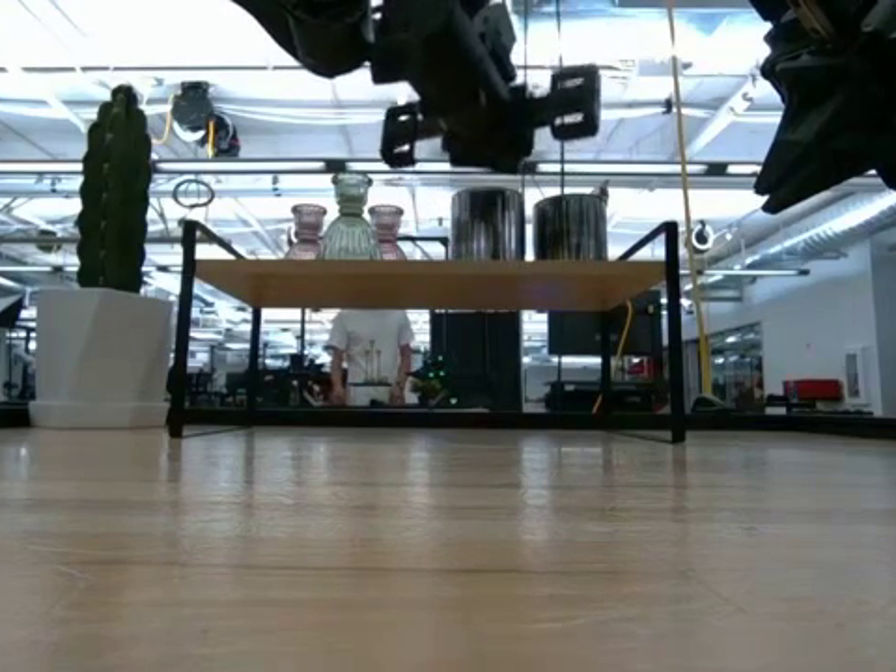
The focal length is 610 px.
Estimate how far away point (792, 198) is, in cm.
35.1
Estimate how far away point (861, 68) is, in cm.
31.0
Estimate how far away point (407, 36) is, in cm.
36.8
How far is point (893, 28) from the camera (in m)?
0.319
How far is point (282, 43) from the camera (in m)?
0.422
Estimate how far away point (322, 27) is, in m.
0.375
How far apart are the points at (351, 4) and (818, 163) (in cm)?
29.4
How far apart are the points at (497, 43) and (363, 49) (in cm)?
10.2
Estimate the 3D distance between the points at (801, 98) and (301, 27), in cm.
29.9
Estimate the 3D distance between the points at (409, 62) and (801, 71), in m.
0.225
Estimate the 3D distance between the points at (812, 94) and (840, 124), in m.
0.032
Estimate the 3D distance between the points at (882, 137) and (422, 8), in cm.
26.9
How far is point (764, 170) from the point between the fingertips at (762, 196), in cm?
1.5
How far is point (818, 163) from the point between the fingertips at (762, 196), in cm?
3.4
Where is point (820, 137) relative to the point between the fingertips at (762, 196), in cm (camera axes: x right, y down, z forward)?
1.7, -2.6, -2.6
